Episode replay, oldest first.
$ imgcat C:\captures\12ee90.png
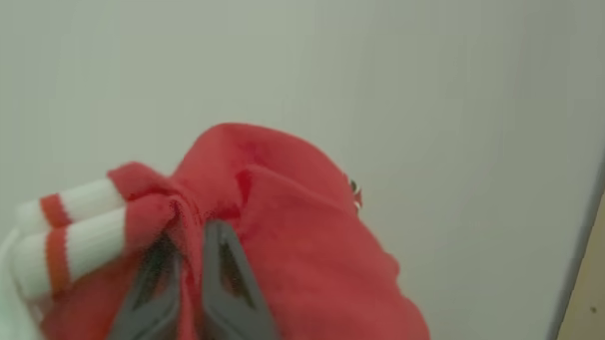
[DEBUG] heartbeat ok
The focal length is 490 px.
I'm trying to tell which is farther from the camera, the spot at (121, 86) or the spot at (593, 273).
the spot at (593, 273)
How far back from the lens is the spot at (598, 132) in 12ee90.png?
1.222m
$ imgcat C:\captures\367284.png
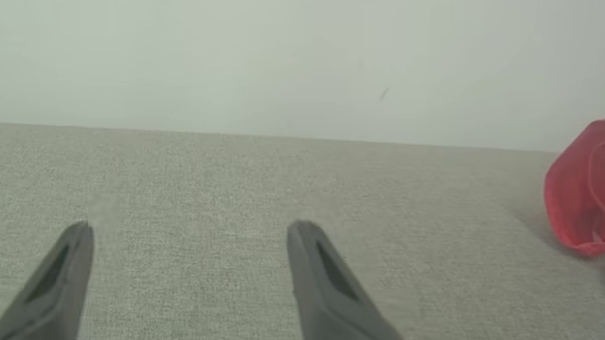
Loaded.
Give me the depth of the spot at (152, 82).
0.596m
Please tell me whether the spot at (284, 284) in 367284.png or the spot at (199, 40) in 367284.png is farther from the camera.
the spot at (199, 40) in 367284.png
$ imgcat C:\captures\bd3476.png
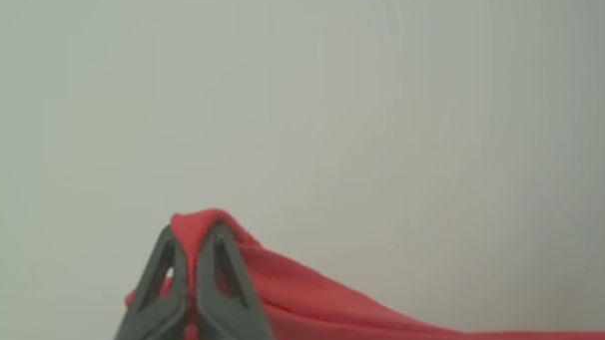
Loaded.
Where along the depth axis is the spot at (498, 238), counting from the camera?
0.603m
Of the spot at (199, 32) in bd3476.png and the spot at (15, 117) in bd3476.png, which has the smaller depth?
the spot at (15, 117) in bd3476.png
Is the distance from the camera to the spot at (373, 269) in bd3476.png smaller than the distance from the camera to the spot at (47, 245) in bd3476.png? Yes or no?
no
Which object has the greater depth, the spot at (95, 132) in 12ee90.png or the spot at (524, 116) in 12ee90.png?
the spot at (524, 116) in 12ee90.png
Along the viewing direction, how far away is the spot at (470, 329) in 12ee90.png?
0.979m
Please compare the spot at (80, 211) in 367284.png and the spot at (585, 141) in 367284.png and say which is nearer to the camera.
the spot at (80, 211) in 367284.png
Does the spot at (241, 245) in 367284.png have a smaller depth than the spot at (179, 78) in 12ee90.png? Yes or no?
yes
